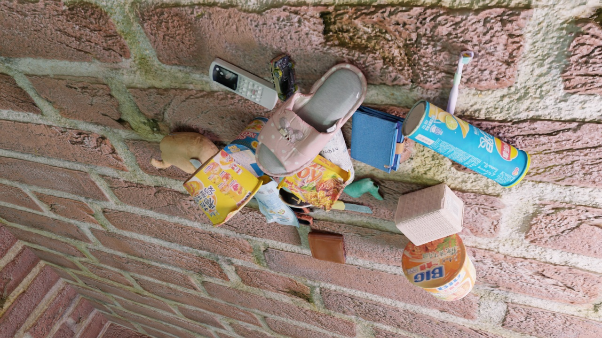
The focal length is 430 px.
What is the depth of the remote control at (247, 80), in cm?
87.6
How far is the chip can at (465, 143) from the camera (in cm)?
73.5
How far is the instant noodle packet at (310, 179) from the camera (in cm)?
88.4
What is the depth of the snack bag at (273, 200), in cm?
111.9
